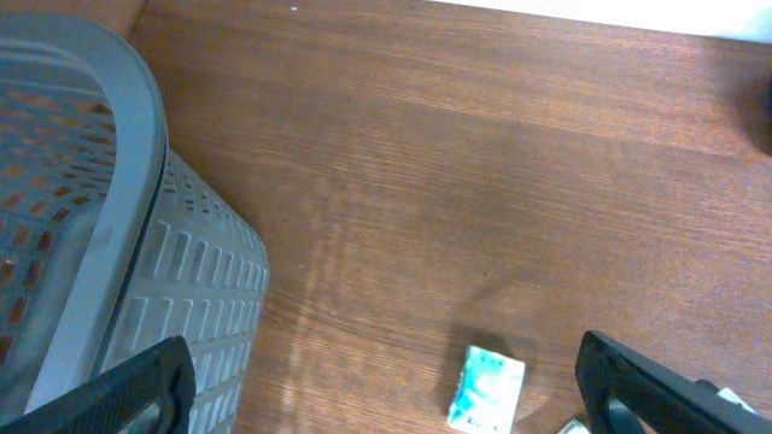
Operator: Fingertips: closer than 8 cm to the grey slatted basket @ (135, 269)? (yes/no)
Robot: No
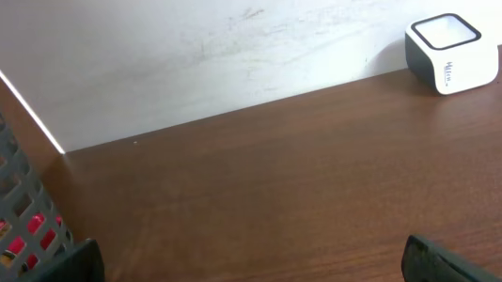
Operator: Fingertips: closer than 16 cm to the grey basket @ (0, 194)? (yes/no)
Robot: No
